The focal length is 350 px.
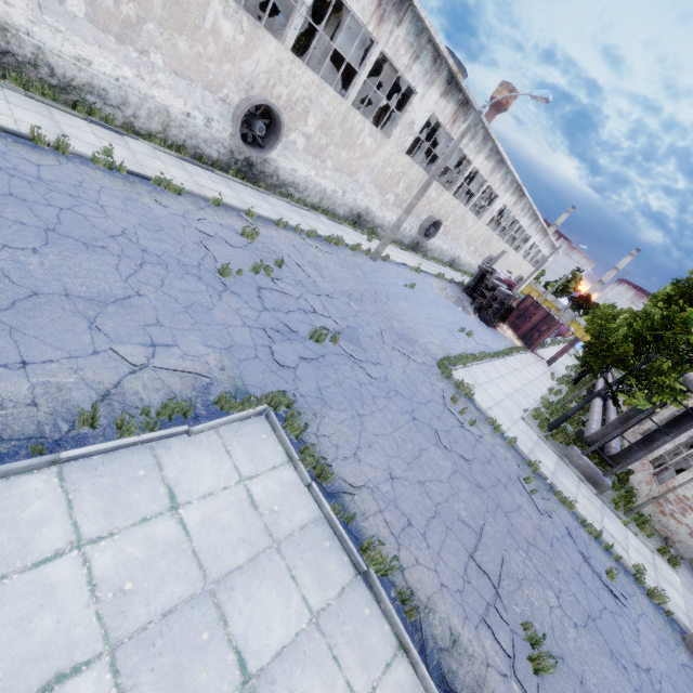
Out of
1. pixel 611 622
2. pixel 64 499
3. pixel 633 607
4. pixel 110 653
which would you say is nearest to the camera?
pixel 110 653

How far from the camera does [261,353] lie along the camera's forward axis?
7.70m

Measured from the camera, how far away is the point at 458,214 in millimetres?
31172

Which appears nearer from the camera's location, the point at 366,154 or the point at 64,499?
the point at 64,499

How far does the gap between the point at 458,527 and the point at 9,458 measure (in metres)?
7.43

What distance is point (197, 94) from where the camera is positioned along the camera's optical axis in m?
13.1

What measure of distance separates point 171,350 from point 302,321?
164 inches

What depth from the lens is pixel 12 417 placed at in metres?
4.08

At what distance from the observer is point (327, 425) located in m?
7.17

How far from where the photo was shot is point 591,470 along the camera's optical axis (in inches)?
533

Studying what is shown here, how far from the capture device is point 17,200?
675 centimetres

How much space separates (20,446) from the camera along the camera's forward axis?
12.8ft

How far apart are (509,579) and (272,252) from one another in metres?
11.2

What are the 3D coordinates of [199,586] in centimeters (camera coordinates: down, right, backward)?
(273, -167, -394)

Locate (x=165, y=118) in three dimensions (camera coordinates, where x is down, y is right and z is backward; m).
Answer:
(-8.56, -6.81, -13.02)

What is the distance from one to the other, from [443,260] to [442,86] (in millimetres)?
18251

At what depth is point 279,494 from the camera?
212 inches

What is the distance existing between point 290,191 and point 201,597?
18.4 m

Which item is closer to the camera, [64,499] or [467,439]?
[64,499]

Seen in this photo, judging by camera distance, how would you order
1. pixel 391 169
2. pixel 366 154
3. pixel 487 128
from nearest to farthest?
pixel 366 154
pixel 391 169
pixel 487 128

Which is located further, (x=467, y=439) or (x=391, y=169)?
(x=391, y=169)

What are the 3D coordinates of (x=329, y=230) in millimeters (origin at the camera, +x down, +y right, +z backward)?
(-6488, -935, -19312)

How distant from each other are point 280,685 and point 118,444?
3.32 meters
